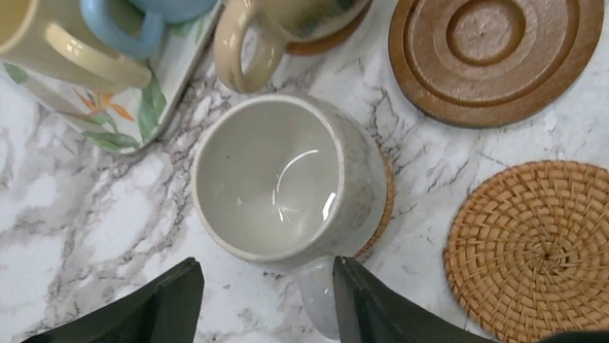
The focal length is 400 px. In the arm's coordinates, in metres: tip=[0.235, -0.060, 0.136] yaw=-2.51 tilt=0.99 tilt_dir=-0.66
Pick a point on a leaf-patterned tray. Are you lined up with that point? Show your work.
Leaf-patterned tray: pixel (123, 121)
Where the gripper would land if it went straight down: (300, 262)
Gap right in the image ≈ -0.187 m
Gap up in the image ≈ 0.109 m
Image right, in the arm's axes = (cos(yaw), sin(yaw)) = (cos(-2.51), sin(-2.51)) = (-0.807, -0.590)
Image up, in the arm's axes = (-sin(yaw), cos(yaw)) = (0.590, -0.807)
Move = gap right * image right + gap up * image up = -0.187 * (-0.807, -0.590) + 0.109 * (0.590, -0.807) = (0.215, 0.022) m
New position = tip + move = (0.235, -0.060) + (0.215, 0.022) = (0.450, -0.038) m
Length of the move = sqrt(0.215^2 + 0.022^2) = 0.216 m
Lined up (within 0.02 m)? 0.216 >= 0.02, so no
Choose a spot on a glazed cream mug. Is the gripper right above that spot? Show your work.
Glazed cream mug: pixel (293, 180)
Where the gripper would land if it went straight down: (300, 262)
Gap right in the image ≈ -0.034 m
Gap up in the image ≈ 0.050 m
Image right, in the arm's axes = (cos(yaw), sin(yaw)) = (cos(-2.51), sin(-2.51)) = (-0.807, -0.590)
Image up, in the arm's axes = (-sin(yaw), cos(yaw)) = (0.590, -0.807)
Move = gap right * image right + gap up * image up = -0.034 * (-0.807, -0.590) + 0.050 * (0.590, -0.807) = (0.057, -0.020) m
New position = tip + move = (0.235, -0.060) + (0.057, -0.020) = (0.292, -0.080) m
Length of the move = sqrt(0.057^2 + (-0.020)^2) = 0.060 m
Lined up (within 0.02 m)? 0.060 >= 0.02, so no
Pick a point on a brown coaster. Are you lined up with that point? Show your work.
Brown coaster: pixel (490, 41)
Where the gripper would land if it went straight down: (300, 262)
Gap right in the image ≈ 0.086 m
Gap up in the image ≈ 0.123 m
Image right, in the arm's axes = (cos(yaw), sin(yaw)) = (cos(-2.51), sin(-2.51)) = (-0.807, -0.590)
Image up, in the arm's axes = (-sin(yaw), cos(yaw)) = (0.590, -0.807)
Move = gap right * image right + gap up * image up = 0.086 * (-0.807, -0.590) + 0.123 * (0.590, -0.807) = (0.003, -0.150) m
New position = tip + move = (0.235, -0.060) + (0.003, -0.150) = (0.238, -0.210) m
Length of the move = sqrt(0.003^2 + (-0.150)^2) = 0.150 m
Lined up (within 0.02 m)? 0.150 >= 0.02, so no
